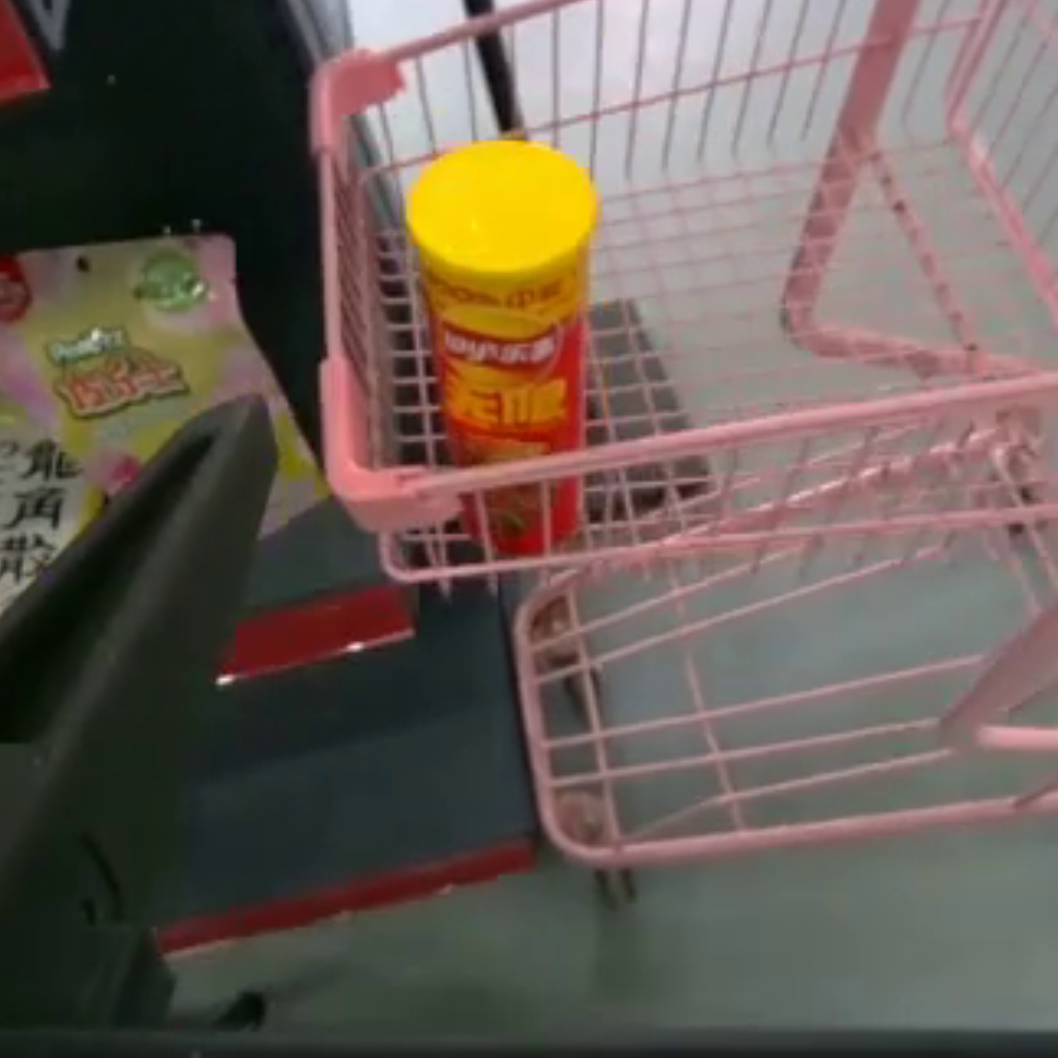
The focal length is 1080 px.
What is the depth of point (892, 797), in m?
1.02
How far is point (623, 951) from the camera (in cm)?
100.8
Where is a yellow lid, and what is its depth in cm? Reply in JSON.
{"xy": [506, 194], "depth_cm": 38.9}
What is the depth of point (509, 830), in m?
0.97
